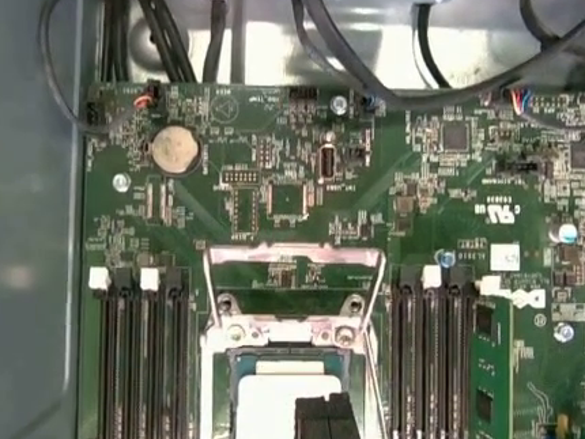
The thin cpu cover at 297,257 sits 0.236 m from the camera.
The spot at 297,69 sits 0.251 m from the camera.
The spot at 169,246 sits 0.234 m from the camera.
